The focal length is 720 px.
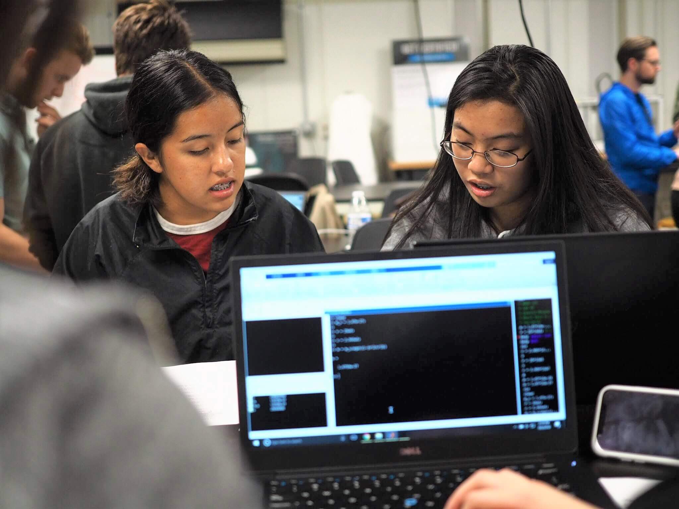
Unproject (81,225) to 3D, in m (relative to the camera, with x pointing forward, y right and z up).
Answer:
(1.70, -0.61, 0.07)

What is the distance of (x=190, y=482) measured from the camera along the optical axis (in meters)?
0.34

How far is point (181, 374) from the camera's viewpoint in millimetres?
1268

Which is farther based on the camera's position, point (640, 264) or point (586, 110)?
point (586, 110)

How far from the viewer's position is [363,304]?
969 mm

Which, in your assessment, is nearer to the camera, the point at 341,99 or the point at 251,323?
the point at 251,323

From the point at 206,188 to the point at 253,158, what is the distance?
4.43 metres

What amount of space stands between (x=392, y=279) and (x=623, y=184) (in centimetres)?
86

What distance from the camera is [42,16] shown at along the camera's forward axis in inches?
13.2

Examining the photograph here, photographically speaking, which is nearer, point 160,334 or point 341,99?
point 160,334

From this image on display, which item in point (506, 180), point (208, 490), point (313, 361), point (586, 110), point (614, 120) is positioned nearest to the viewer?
point (208, 490)

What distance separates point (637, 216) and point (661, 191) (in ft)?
11.8

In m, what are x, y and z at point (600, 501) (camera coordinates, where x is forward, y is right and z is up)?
(0.87, 0.32, -0.30)

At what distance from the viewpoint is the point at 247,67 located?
792 cm

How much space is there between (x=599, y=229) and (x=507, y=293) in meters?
0.58

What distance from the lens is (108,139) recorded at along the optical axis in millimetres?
2174

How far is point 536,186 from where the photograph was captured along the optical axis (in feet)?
5.30

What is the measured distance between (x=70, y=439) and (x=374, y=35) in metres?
8.10

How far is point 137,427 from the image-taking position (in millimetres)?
338

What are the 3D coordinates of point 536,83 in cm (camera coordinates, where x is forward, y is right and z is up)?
(153, 42, 37)

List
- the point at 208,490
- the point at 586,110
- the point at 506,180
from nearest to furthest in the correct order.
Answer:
the point at 208,490, the point at 506,180, the point at 586,110

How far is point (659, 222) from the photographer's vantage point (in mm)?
4684

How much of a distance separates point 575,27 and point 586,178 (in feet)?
23.4
